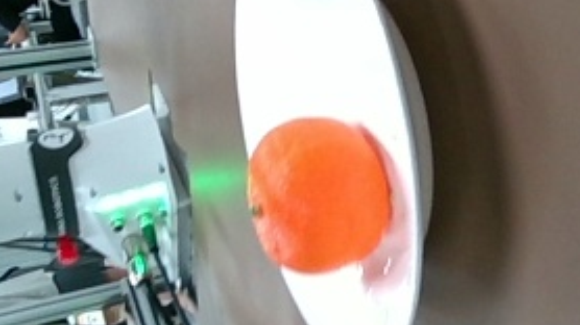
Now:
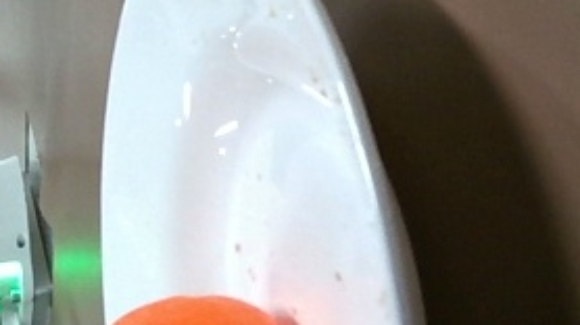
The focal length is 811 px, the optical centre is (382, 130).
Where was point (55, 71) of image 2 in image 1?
[173, 29]
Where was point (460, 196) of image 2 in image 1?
[432, 29]
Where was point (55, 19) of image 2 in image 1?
out of view
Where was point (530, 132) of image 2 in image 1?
out of view
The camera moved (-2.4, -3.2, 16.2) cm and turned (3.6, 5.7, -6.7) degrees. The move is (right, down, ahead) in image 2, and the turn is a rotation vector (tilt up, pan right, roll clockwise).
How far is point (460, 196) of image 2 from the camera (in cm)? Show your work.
In image 1: (432, 29)
Lens distortion: small
Without the rotation = (432, 29) rotated by (-3.6, -5.7, 6.7) degrees = (360, 82)
Shift in y = 82 - 196 = -114 px
Pixels from centre = 82 - 130 = -48 px
Depth = (focal length * move down - pixels from centre * move ahead) / shift = (811 * (-3.2) - (-48) * 16.2) / (-114) = (-2595.2 - (-777.6)) / (-114) = -1817.6 / (-114) = 15.9 cm
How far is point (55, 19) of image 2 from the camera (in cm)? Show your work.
In image 1: out of view, so can't triangulate
Depth by eye ~ 59.3 cm
